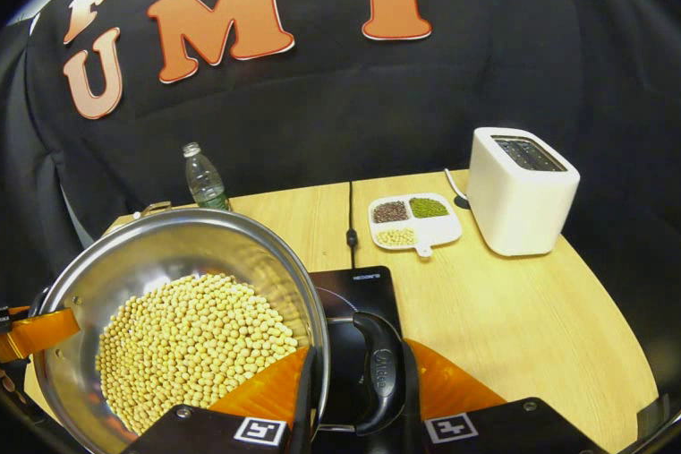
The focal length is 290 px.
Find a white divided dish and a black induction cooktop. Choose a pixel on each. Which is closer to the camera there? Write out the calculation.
White divided dish: at (414, 220), depth ≈ 47.6 cm
Black induction cooktop: at (363, 294), depth ≈ 32.1 cm
Depths: 32.1 < 47.6
Closer to the camera: black induction cooktop
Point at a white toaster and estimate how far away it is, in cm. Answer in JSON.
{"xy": [520, 191], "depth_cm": 29.9}
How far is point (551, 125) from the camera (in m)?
0.590
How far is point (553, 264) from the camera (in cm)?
34.2
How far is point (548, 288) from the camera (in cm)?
31.0
